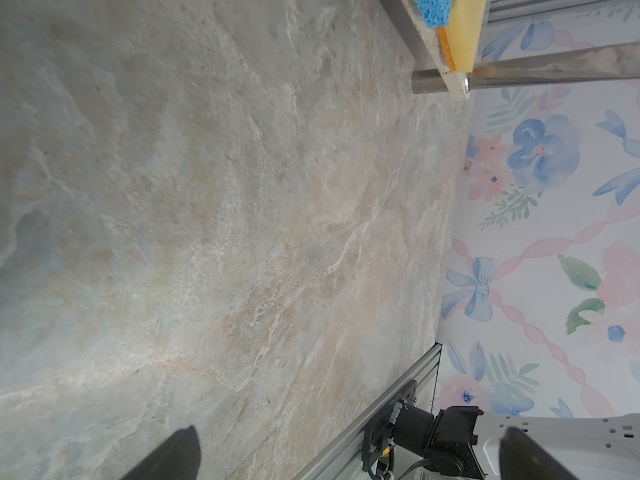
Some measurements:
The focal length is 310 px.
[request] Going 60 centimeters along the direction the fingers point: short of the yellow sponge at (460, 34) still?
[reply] No
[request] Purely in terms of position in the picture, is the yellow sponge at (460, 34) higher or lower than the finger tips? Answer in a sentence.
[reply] In the picture, the yellow sponge at (460, 34) appears higher than the finger tips.
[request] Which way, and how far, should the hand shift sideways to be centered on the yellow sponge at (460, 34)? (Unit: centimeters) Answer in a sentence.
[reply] The off-center distance of the yellow sponge at (460, 34) from the gripper centerline is 9.6 centimeters right.
